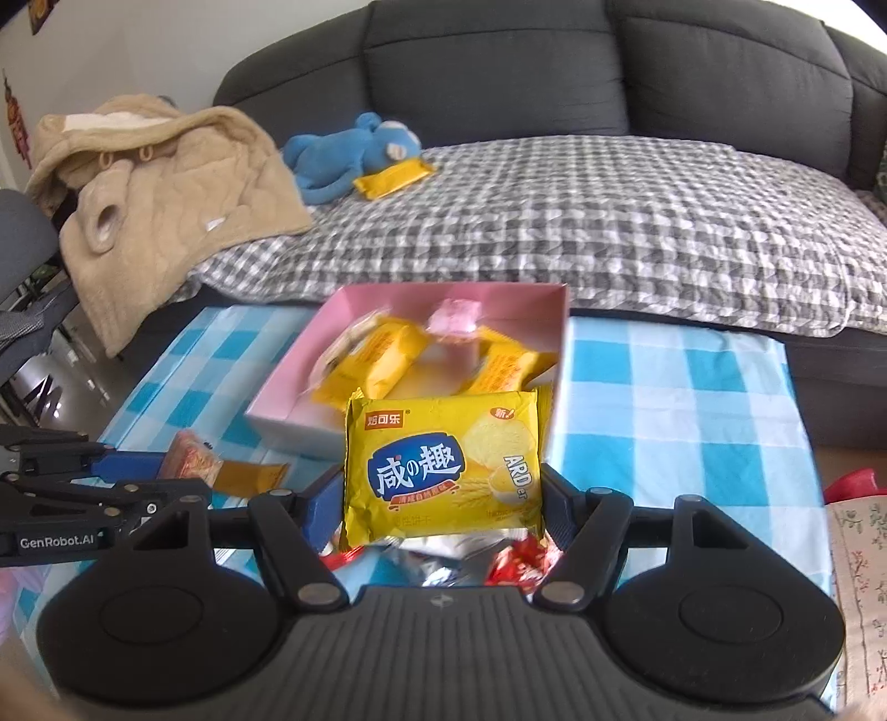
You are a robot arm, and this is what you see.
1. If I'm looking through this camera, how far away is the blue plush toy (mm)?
about 706 mm
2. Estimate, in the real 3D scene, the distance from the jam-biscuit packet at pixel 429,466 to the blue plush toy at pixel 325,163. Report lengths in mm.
about 760 mm
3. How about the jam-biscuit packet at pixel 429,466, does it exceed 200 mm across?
no
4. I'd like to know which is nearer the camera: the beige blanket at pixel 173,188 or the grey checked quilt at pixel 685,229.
the grey checked quilt
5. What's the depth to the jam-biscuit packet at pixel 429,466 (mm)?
about 128 mm
